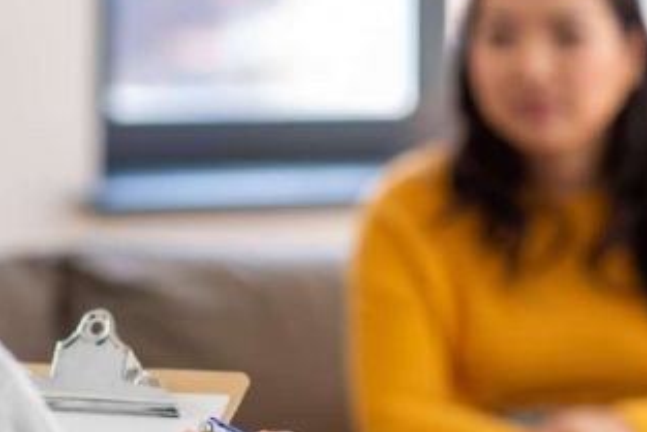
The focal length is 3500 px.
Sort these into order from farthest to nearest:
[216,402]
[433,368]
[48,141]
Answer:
1. [48,141]
2. [433,368]
3. [216,402]

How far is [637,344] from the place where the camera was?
4.01 metres

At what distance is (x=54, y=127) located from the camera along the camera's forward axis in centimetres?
465

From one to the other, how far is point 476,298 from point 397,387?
0.16 metres

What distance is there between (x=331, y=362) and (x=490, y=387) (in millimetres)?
296

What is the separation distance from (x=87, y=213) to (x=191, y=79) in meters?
0.54

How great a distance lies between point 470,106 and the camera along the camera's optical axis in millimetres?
4100

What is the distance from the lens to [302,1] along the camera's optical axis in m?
5.30

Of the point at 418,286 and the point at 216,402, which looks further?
the point at 418,286

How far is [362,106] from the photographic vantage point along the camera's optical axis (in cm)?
531

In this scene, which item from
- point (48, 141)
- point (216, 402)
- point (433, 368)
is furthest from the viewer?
point (48, 141)

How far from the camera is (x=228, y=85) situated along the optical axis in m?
5.25

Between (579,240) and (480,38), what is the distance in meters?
0.26

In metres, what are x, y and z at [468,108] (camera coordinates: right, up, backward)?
(0.17, 0.13, -4.10)

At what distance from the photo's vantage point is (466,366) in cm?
403

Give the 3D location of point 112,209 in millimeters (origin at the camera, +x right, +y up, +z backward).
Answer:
(-285, 8, -4720)

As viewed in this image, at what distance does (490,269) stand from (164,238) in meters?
0.90

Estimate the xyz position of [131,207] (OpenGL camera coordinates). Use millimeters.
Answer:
(-261, 11, -4743)

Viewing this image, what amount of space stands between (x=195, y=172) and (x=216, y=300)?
0.86 meters

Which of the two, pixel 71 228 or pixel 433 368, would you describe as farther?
pixel 71 228

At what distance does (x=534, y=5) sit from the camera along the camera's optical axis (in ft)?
13.1

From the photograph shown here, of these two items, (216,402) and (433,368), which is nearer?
(216,402)

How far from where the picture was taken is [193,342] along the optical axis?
421cm
